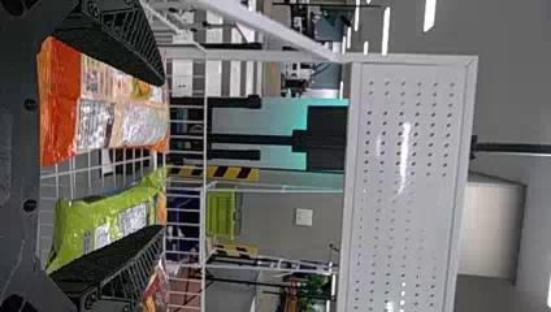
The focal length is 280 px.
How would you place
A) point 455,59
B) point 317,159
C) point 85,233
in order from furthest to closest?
point 317,159 → point 455,59 → point 85,233

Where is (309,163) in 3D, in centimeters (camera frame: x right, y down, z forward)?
(18.0, 4.4, 148.6)

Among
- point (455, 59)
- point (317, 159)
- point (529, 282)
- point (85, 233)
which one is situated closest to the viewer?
point (85, 233)

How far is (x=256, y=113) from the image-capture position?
7.210ft

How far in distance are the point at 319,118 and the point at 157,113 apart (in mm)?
1107

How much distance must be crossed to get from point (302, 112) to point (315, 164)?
2.544ft

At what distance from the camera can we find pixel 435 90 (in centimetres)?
45.0

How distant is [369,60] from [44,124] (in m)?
0.438

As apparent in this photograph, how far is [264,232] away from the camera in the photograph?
2237 mm

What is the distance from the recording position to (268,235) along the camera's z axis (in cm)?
223.3

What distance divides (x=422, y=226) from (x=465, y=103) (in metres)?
0.213

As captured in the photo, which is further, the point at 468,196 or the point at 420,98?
the point at 468,196

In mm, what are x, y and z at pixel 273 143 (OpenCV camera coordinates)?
(-10, -56, 1397)

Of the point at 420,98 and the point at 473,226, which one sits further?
the point at 473,226

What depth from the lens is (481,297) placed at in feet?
7.522

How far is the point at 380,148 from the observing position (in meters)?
0.463

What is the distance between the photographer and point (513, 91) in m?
2.129

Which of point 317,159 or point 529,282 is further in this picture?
point 529,282

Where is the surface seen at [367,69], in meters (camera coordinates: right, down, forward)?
(0.149, -0.139, 0.458)

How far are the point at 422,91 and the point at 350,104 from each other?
0.117 meters

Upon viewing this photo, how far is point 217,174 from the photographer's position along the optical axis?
7.172 ft

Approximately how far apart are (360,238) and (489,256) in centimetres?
217.0

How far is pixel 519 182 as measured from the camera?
201.2cm
